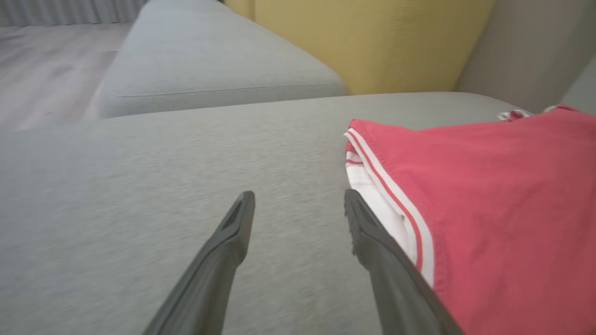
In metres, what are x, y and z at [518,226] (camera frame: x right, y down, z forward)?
(0.141, 0.031, 0.138)

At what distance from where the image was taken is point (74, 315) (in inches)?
4.16

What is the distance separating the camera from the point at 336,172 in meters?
0.20

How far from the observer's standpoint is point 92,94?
43.65 inches

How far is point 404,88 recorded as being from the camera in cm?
56.7

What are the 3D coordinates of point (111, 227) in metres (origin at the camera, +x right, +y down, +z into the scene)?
(-0.120, 0.032, 0.144)

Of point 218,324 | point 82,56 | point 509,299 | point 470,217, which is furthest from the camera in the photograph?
point 82,56

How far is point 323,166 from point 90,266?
0.18 meters

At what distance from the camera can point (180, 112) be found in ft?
0.95

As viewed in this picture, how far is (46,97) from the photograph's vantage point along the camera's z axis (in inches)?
41.17

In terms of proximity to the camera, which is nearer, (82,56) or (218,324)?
(218,324)

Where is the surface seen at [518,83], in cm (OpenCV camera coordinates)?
(53.4, -22.8, 52.3)

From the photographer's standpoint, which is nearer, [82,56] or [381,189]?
[381,189]

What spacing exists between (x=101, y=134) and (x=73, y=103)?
1206 millimetres

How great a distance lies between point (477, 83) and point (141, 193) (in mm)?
797

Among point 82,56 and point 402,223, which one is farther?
point 82,56

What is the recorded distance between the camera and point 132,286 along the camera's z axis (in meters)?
0.12

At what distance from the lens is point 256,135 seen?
24.5 cm

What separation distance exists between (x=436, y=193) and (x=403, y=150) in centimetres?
4.8

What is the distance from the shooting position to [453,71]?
1.955ft

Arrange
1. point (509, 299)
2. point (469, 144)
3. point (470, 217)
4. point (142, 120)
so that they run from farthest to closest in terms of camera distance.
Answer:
1. point (142, 120)
2. point (469, 144)
3. point (470, 217)
4. point (509, 299)

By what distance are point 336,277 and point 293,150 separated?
12.8 cm

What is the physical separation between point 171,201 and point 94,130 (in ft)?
0.53
